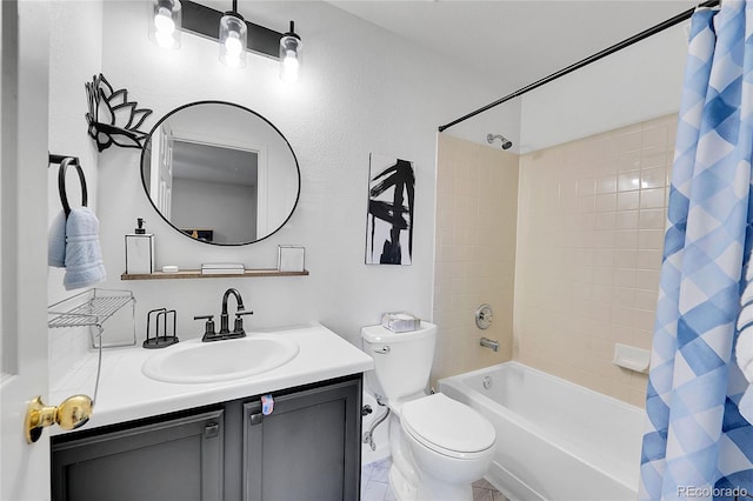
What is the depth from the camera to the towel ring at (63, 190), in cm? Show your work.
Edge pixels: (63, 158), (71, 211)
Real size parallel to the image plane ≈ 11.3 cm
Size in pixels = sqrt((71 - 63)^2 + (211 - 158)^2) = 54 px
Focal length ≈ 310 px
Depth = focal length * real size / size in pixels = 310 * 11.3 / 54 = 64.9 cm
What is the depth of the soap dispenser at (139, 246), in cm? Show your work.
Edge pixels: (139, 217), (140, 275)
Real size parallel to the image plane ≈ 23.1 cm
Size in pixels = sqrt((140 - 139)^2 + (275 - 217)^2) = 58 px
Depth = focal length * real size / size in pixels = 310 * 23.1 / 58 = 123.5 cm
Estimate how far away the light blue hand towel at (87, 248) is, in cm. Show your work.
Edge pixels: (83, 206), (83, 288)
Real size parallel to the image plane ≈ 18.0 cm
Size in pixels = 288 - 206 = 82 px
Depth = focal length * real size / size in pixels = 310 * 18.0 / 82 = 68.0 cm
